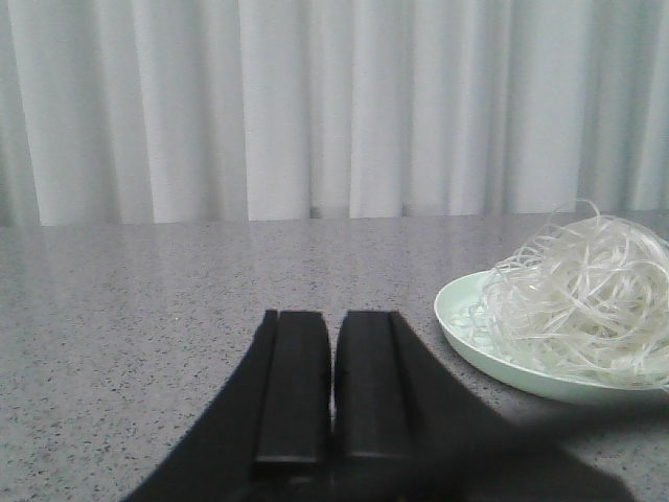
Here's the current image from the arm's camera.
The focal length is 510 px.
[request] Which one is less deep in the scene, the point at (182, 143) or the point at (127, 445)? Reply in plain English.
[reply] Going with the point at (127, 445).
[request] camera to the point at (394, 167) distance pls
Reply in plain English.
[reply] The point at (394, 167) sits about 727 mm away.
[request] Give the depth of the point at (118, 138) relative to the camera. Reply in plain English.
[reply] Roughly 732 mm.
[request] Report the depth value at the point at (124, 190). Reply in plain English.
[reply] Depth: 755 mm.
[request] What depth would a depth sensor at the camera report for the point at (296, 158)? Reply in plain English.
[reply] It's about 725 mm away.
